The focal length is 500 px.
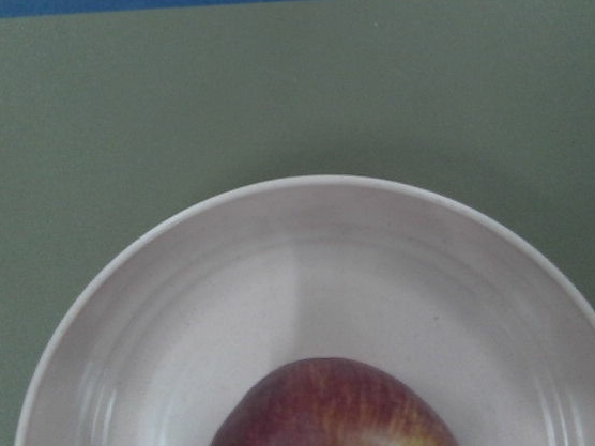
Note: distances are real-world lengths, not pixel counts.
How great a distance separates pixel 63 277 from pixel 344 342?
10.7 centimetres

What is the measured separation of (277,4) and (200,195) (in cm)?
7.7

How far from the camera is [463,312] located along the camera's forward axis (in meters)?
0.17

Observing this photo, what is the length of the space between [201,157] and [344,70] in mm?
62

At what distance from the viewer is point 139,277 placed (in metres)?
0.16

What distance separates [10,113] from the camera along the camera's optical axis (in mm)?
187

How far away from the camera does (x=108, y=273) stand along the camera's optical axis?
0.16 m

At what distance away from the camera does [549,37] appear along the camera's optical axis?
0.18m

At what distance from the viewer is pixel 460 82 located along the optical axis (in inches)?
7.22

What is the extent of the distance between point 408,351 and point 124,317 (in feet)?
0.32

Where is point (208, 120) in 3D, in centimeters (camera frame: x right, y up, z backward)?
(-3.4, 3.9, -18.6)

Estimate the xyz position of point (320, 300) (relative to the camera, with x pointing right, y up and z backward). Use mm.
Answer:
(8, -27, -176)

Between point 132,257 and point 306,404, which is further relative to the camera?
point 132,257

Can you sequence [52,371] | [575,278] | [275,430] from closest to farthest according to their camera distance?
[275,430] < [52,371] < [575,278]

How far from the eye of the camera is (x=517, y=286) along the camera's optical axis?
0.16 meters

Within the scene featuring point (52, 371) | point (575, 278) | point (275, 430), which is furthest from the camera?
point (575, 278)

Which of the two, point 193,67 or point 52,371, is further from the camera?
point 193,67

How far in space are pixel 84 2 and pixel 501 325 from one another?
19.2 cm

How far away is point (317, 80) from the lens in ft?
0.61

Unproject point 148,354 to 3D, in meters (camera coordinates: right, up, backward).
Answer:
(-0.052, -0.046, -0.174)

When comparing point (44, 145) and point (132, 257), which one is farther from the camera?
point (44, 145)

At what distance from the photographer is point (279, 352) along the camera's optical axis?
176mm
